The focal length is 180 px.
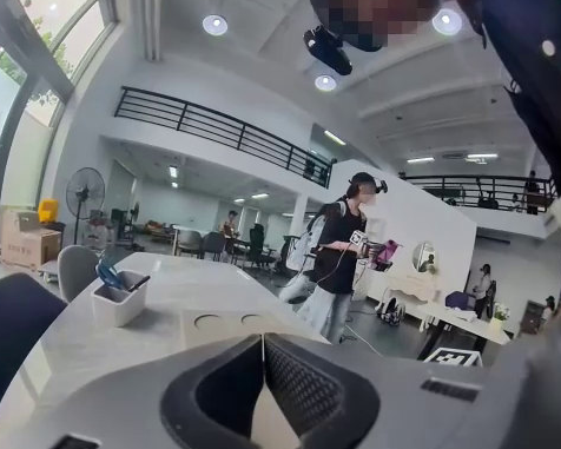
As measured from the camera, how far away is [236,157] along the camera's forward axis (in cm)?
412.6

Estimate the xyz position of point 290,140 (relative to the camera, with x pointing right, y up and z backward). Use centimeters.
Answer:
(31.8, 243.8, -502.5)

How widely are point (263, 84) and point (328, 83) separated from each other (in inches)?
70.95

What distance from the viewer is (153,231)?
5921 millimetres

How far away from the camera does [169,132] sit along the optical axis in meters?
3.287

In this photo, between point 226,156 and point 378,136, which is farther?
point 378,136

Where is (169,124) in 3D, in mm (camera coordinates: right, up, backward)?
(-2473, 2376, -3400)

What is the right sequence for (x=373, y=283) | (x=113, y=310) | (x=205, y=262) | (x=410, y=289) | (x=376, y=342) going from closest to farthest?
1. (x=113, y=310)
2. (x=205, y=262)
3. (x=376, y=342)
4. (x=410, y=289)
5. (x=373, y=283)

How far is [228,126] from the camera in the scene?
4.127 m

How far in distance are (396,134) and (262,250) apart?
7048 millimetres

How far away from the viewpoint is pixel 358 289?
3.626 metres

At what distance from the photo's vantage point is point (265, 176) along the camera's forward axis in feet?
14.882

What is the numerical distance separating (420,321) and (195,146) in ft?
20.393

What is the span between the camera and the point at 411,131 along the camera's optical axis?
5827 millimetres

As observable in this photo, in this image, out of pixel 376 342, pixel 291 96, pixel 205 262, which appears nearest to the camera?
pixel 205 262

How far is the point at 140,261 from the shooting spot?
2.417 ft

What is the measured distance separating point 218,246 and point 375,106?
22.057 ft

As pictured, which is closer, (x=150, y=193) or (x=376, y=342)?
(x=376, y=342)

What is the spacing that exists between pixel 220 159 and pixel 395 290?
489.4cm

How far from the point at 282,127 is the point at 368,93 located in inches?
125.79

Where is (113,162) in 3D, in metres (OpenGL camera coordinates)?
(-4.641, 1.929, -3.740)

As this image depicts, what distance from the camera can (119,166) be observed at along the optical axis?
422.2 cm

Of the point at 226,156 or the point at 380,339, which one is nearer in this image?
the point at 380,339
